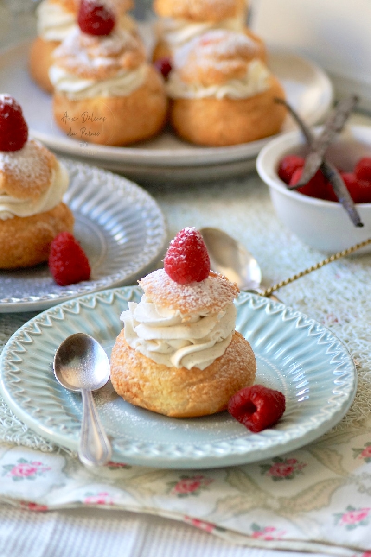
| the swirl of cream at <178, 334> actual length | 50 millimeters. |
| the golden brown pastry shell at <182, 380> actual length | 67 millimeters. |
